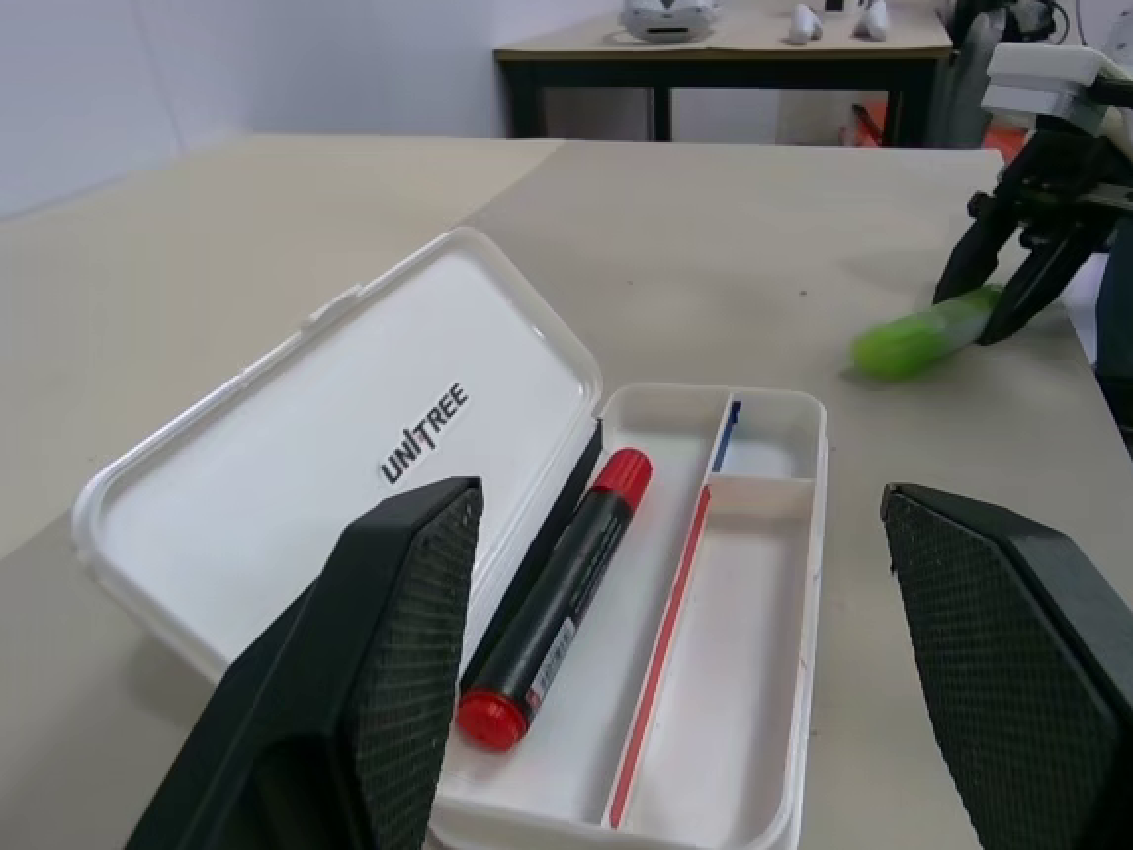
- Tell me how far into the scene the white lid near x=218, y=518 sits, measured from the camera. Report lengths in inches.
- About 6.6 in
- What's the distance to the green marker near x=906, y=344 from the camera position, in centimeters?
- About 33.9 cm
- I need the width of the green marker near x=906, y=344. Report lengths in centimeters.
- About 2.4 cm
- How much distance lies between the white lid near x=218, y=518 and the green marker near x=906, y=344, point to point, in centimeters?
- About 27.8 cm
